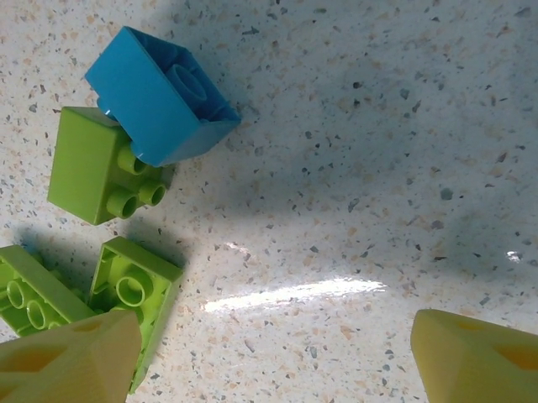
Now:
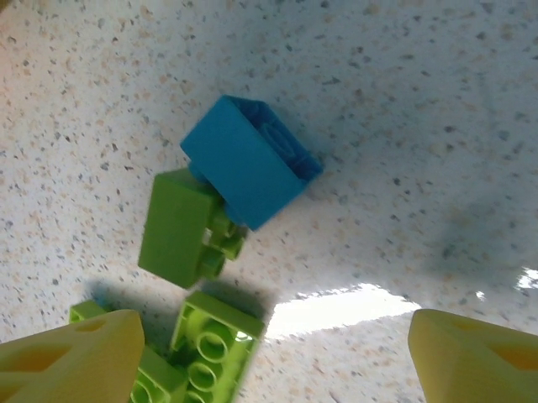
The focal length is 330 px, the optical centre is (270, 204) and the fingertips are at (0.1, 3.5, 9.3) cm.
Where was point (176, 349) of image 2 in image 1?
[96, 293]
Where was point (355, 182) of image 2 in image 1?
[270, 134]
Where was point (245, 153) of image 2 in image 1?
[146, 87]
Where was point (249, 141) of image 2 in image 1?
[149, 75]
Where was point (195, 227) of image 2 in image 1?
[99, 162]
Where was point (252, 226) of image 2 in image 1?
[155, 164]
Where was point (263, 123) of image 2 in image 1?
[174, 64]
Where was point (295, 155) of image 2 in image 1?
[207, 100]
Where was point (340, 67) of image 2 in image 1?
[258, 17]
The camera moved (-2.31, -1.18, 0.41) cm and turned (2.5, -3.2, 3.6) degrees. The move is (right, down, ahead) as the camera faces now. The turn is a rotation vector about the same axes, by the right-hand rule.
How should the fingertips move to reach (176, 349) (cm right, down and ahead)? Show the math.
Match in image 1: (96, 293)
Lens distortion: small
Corrected for the turn = (96, 293) rotated by (-2.5, 3.2, -3.6) degrees = (123, 316)
Shift in x = 123 − 176 = -53 px
Pixels from centre = 123 − 270 = -147 px
Depth = (focal length × move right − pixels from centre × move ahead) ÷ shift = (330 × (-2.31) − (-147) × 0.41) ÷ (-53) = (-762.3 − (-60.27)) ÷ (-53) = -702.03 ÷ (-53) = 13.2 cm
Right of the camera = (x − centre x) × depth ÷ focal length = (176 − 270) × 13.2 ÷ 330 = -3.8 cm
Down from the camera = (y − centre y) × depth ÷ focal length = (349 − 204) × 13.2 ÷ 330 = 5.8 cm
From the fingertips = (right, down, depth) − fingertips = (-3.8, 5.8, 13.2) − (0.1, 3.5, 9.3) = (-3.9, 2.3, 3.9) cm
If I closed now, would that point be between the fingertips? no
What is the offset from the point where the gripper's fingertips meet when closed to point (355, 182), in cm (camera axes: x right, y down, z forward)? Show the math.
Match in image 1: (270, 134)
Lens distortion: small
Corrected for the turn = (270, 134) rotated by (-2.5, 3.2, -3.6) degrees = (284, 148)
Shift in x = 284 − 355 = -71 px
Pixels from centre = 284 − 270 = 14 px
Depth = (focal length × move right − pixels from centre × move ahead) ÷ shift = (330 × (-2.31) − 14 × 0.41) ÷ (-71) = (-762.3 − 5.74) ÷ (-71) = -768.04 ÷ (-71) = 10.8 cm
Right of the camera = (x − centre x) × depth ÷ focal length = (355 − 270) × 10.8 ÷ 330 = 2.8 cm
Down from the camera = (y − centre y) × depth ÷ focal length = (182 − 204) × 10.8 ÷ 330 = -0.7 cm
From the fingertips = (right, down, depth) − fingertips = (2.8, -0.7, 10.8) − (0.1, 3.5, 9.3) = (2.7, -4.2, 1.5) cm
If I closed now, would that point be between the fingertips? no
